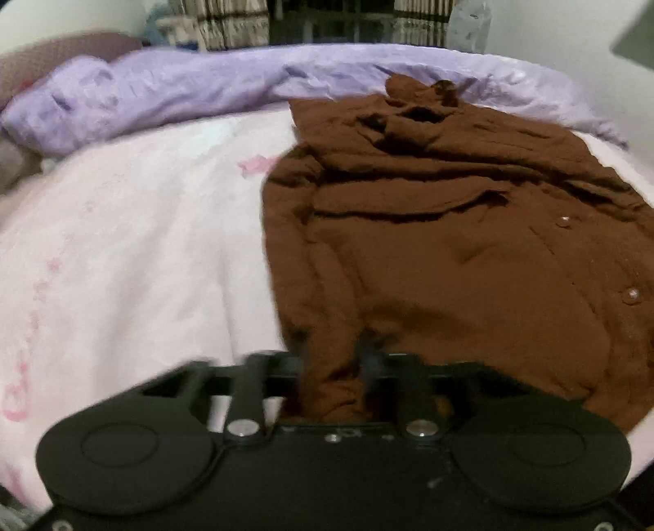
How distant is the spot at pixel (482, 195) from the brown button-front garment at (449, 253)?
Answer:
Approx. 8.8 centimeters.
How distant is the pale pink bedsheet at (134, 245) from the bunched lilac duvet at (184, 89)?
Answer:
Approx. 43.8 centimeters.
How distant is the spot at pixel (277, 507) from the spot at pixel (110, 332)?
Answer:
Approx. 19.4 centimeters.
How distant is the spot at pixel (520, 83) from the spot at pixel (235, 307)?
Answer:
Approx. 88.4 centimeters.
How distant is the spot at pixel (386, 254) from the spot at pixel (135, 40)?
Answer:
Approx. 241.1 centimeters.
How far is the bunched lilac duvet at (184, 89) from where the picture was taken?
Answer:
Approx. 48.4 centimeters.
